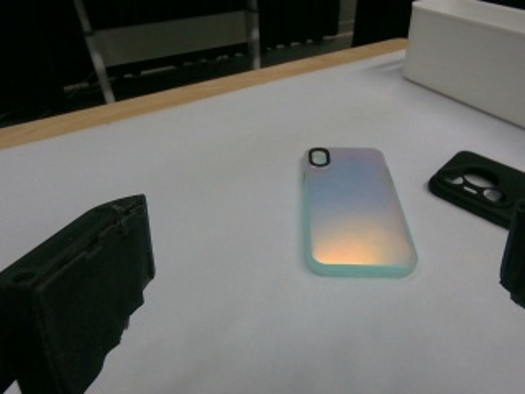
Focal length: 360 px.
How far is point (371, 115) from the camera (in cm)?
41.0
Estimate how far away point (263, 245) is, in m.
0.252
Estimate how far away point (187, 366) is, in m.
0.185
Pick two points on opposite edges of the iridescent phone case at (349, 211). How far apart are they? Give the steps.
Actual span ≈ 7.4 cm
Endpoints: (304, 211), (401, 211)
Span in the image = 401 - 304 = 97 px
